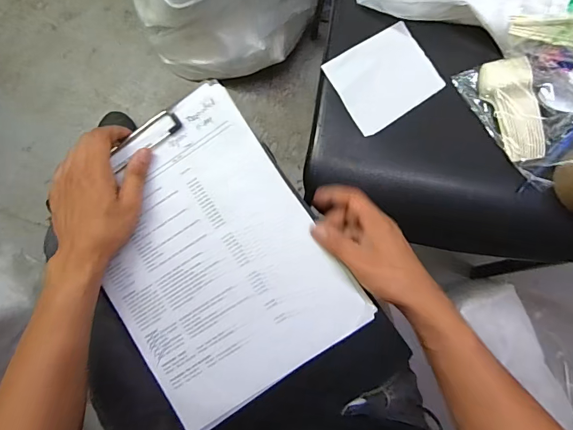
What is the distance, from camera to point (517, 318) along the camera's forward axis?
2.759 ft

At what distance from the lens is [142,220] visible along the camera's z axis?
39.0 centimetres

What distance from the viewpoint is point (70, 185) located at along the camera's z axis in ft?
1.158

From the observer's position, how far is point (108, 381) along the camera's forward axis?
0.436 metres

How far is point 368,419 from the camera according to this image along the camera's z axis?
0.396 metres

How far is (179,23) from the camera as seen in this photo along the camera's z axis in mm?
792

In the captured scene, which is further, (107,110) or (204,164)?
(107,110)

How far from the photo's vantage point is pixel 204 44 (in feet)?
2.775

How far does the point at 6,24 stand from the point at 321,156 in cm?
103.4

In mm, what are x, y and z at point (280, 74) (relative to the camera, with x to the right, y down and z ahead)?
(-19, -360, 981)

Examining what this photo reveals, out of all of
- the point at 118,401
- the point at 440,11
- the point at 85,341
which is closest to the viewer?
the point at 85,341

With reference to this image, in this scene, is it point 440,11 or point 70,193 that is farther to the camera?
point 440,11

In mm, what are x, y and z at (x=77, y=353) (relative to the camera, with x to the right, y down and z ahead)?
(-195, 129, 346)

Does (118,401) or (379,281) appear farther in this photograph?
(118,401)

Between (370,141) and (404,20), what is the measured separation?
0.187 metres

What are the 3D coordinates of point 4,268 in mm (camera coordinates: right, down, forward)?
(-679, 129, 879)

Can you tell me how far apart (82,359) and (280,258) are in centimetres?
21.1

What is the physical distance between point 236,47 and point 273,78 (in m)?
0.181

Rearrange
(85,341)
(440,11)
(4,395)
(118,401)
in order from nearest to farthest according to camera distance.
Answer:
1. (4,395)
2. (85,341)
3. (118,401)
4. (440,11)

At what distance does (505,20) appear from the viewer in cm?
53.6

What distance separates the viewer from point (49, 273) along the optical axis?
1.136 feet

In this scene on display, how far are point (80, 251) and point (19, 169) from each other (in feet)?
2.645

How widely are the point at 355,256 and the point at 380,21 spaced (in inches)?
14.69
